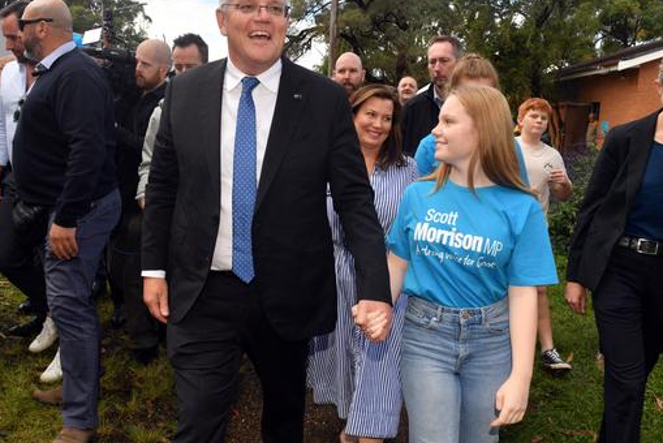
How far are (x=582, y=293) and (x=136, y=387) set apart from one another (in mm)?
2941

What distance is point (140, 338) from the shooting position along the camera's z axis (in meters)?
4.56

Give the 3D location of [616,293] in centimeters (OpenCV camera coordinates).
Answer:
(148, 38, 330)

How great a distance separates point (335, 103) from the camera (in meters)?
2.59

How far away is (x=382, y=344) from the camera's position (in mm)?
3371

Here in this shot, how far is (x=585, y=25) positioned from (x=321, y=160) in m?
22.2

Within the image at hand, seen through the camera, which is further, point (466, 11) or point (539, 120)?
point (466, 11)

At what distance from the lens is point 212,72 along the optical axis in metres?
2.60

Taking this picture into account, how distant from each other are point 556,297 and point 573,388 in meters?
2.63

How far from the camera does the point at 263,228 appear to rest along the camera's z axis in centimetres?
246

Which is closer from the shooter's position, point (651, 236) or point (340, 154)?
point (340, 154)

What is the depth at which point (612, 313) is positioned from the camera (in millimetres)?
3286

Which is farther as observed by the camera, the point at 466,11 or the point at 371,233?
the point at 466,11

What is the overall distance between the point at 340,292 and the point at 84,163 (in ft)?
5.18

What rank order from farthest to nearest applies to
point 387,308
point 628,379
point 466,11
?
point 466,11
point 628,379
point 387,308

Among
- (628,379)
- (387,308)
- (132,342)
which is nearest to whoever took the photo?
(387,308)

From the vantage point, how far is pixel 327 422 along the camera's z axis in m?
4.09

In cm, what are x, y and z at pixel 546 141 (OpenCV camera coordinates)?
(192, -72, 566)

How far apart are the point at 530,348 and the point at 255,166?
128cm

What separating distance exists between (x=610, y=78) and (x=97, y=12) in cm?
5077

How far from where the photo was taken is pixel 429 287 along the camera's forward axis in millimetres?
2585

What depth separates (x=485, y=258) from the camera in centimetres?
251

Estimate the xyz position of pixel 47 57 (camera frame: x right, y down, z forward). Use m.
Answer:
(-1.60, -0.92, 3.43)
